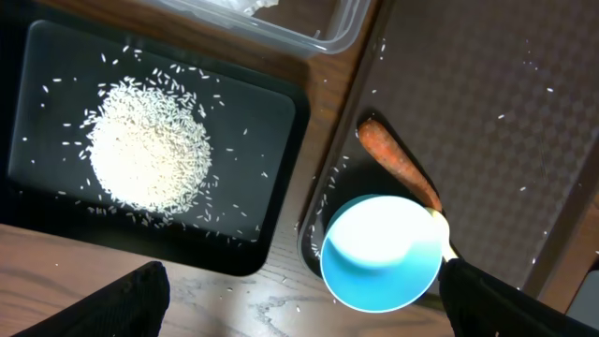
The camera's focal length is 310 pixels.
[request] The light blue bowl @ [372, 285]: nearer than 34 centimeters to the end effector's fingertips?
[reply] yes
